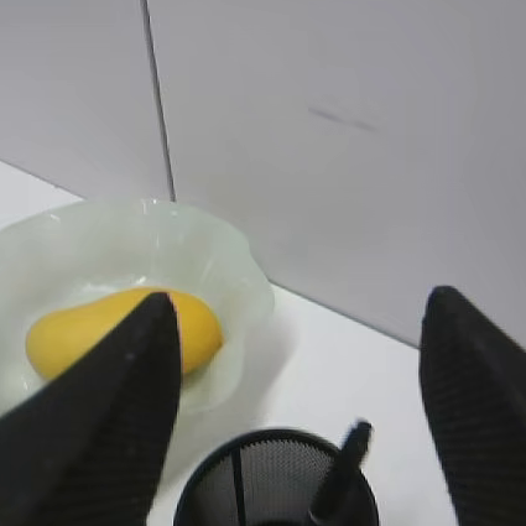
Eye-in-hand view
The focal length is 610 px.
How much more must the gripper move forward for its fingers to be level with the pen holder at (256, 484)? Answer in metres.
Measured along the approach axis, the fingertips are short of the pen holder at (256, 484) by 0.113 metres.

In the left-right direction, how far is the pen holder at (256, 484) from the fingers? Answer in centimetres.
The left/right gap between the gripper fingers and the pen holder at (256, 484) measures 2.1 centimetres to the left.

